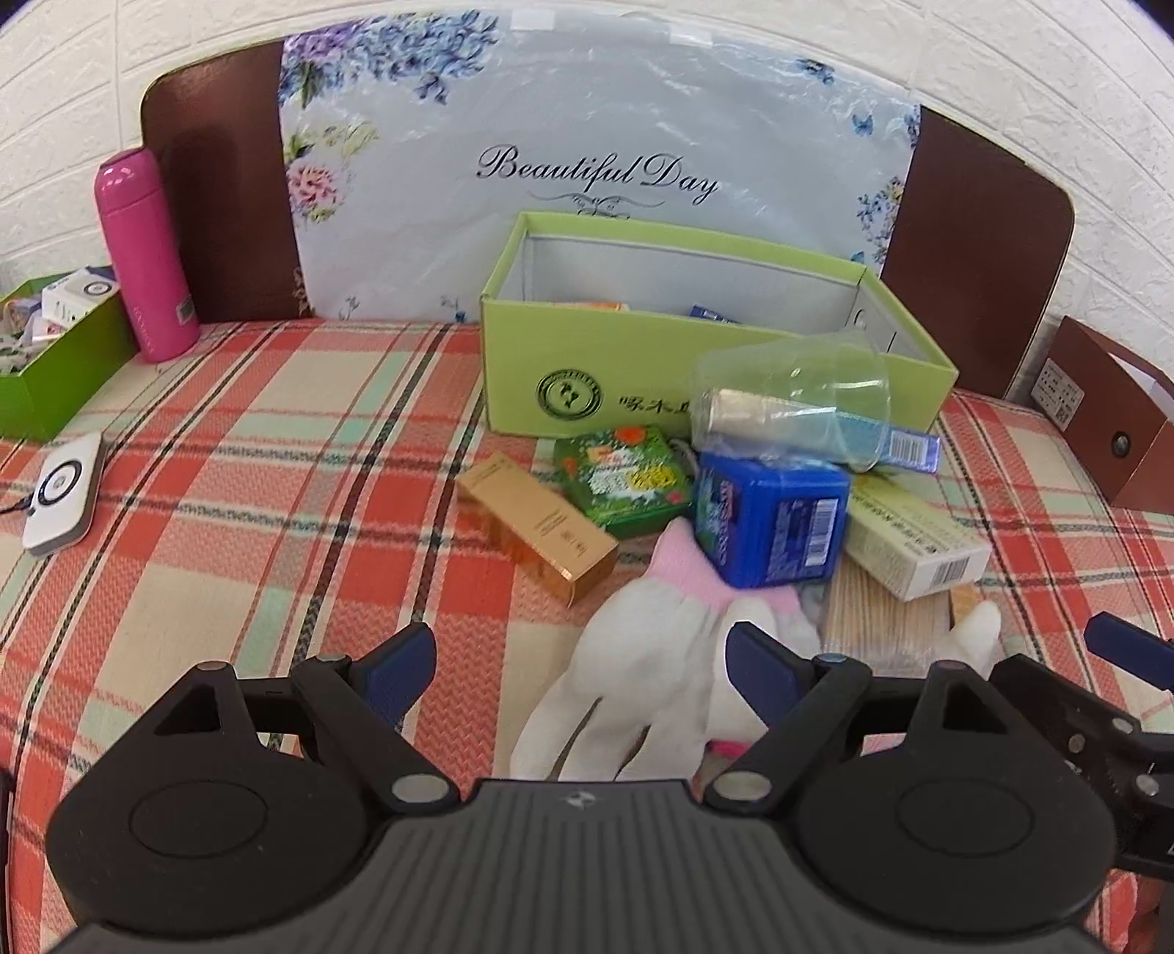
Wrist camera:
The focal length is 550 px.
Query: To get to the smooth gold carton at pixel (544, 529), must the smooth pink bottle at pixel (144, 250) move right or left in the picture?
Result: Right.
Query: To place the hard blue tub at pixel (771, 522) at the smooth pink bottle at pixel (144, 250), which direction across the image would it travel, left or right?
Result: Left.
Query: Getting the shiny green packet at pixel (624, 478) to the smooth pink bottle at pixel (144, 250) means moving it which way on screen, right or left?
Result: Left.
